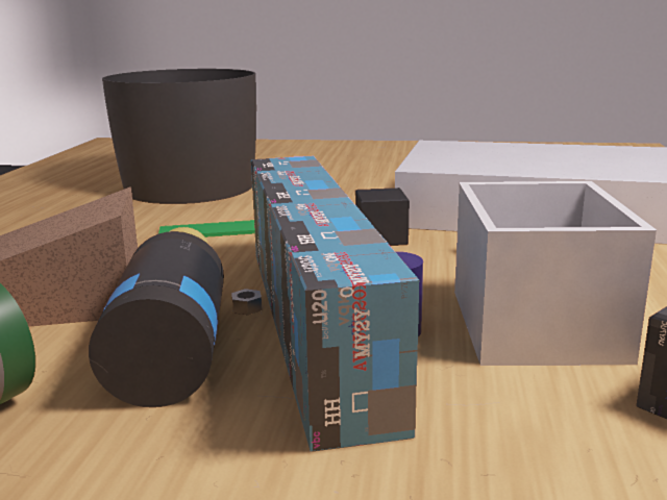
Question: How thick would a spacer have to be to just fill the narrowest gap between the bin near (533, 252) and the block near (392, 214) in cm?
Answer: 8.8

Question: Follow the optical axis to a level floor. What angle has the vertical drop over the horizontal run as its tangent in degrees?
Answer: 19

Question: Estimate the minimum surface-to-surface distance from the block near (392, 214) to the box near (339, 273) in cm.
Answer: 3.3

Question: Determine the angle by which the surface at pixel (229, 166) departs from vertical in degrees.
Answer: 6

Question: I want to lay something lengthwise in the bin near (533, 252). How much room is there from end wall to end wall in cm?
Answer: 8.1

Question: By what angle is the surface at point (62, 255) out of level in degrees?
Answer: 90

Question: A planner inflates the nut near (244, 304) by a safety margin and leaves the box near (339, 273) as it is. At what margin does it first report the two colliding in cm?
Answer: 0.5

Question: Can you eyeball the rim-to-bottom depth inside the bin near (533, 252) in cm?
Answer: 6.2

